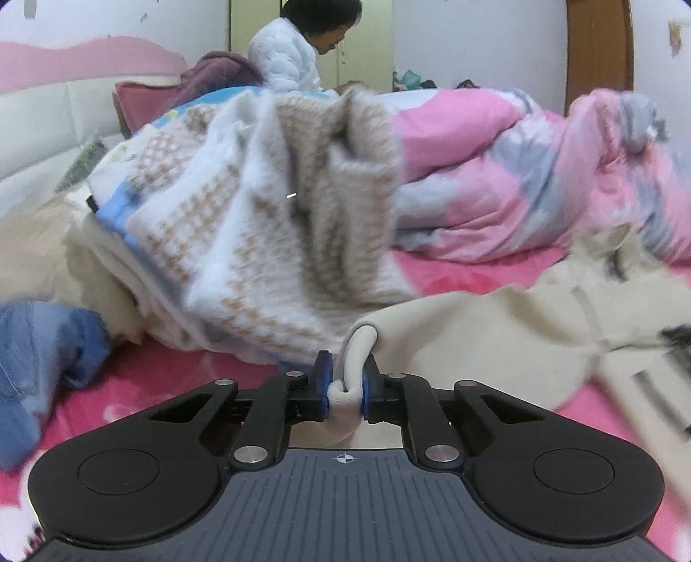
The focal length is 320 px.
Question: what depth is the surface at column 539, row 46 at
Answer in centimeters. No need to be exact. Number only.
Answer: 179

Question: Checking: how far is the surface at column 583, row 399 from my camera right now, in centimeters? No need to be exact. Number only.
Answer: 25

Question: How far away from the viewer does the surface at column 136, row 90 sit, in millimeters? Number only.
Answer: 684

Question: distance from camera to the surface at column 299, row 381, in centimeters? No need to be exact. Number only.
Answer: 10

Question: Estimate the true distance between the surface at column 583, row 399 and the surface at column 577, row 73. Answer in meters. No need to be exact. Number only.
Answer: 2.93

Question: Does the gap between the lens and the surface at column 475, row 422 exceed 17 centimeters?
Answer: No

